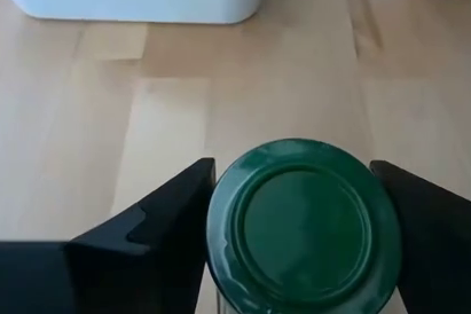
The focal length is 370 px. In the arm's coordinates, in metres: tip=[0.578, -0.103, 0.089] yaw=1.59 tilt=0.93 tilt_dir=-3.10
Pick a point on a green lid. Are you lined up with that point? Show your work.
Green lid: pixel (303, 224)
Spot straight below the gripper: (284, 177)
Error right in the image ≈ 0.003 m
Error up in the image ≈ -0.020 m
Image right, in the arm's axes = (cos(yaw), sin(yaw)) = (cos(1.59), sin(1.59)) = (-0.019, 1.000)
Image up, in the arm's axes = (-sin(yaw), cos(yaw)) = (-1.000, -0.019)
Move = error right × image right + error up × image up = 0.003 × (-0.019, 1.000) + (-0.020) × (-1.000, -0.019) = (0.020, 0.003) m
New position = tip + move = (0.578, -0.103) + (0.020, 0.003) = (0.598, -0.100) m
Length of the move = √(0.020² + 0.003²) = 0.02022 m
Lined up (within 0.02 m)? 0.02022 ≥ 0.02, so no
